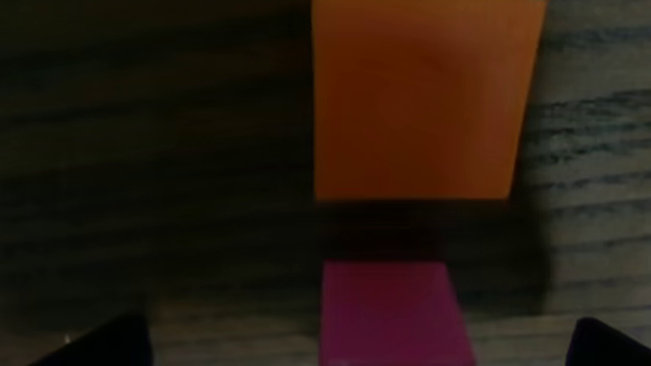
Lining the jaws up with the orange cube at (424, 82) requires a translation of 9 mm right and 60 mm up.
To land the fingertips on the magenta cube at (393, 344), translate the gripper 7 mm right, 14 mm up and 12 mm back.
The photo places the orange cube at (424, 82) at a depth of 55 mm.
